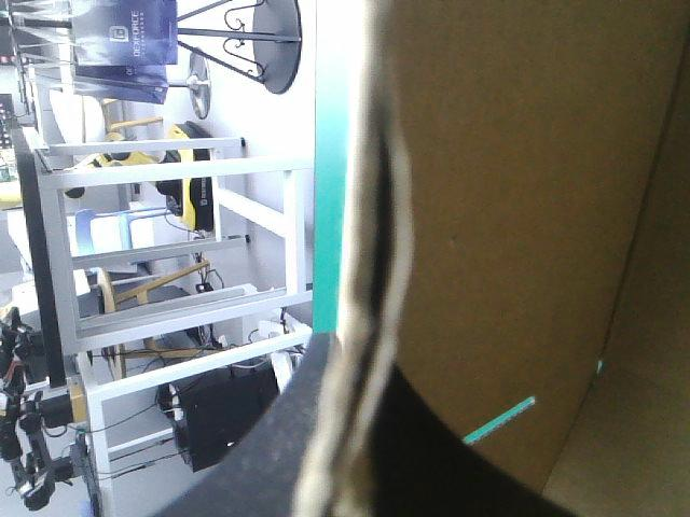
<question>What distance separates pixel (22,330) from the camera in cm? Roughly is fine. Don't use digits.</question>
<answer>Two hundred thirty-three centimetres</answer>
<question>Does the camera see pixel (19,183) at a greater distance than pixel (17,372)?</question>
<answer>No</answer>
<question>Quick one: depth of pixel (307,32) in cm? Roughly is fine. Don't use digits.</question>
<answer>Two hundred thirty-six centimetres</answer>
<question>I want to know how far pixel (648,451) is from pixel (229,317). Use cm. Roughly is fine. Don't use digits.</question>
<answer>Two hundred nine centimetres</answer>
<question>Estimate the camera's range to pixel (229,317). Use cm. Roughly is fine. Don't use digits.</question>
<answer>Two hundred twenty-three centimetres</answer>
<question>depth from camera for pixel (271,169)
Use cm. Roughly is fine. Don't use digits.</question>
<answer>Two hundred eighteen centimetres</answer>
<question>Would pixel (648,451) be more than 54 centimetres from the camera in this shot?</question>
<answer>No</answer>
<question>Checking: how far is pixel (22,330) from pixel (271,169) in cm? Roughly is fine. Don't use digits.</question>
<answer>One hundred twenty-nine centimetres</answer>
